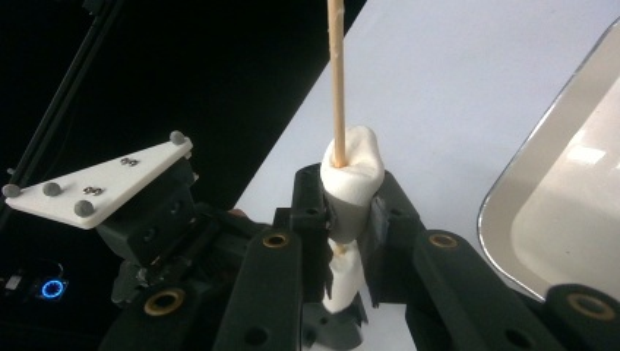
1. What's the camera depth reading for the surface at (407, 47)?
The surface at (407, 47) sits about 311 millimeters away.
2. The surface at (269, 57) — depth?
Looks like 866 millimeters.
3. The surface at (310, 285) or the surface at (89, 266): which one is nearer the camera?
I'd say the surface at (310, 285).
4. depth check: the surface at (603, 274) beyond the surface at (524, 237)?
no
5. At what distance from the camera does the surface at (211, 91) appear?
It's 886 millimeters away.
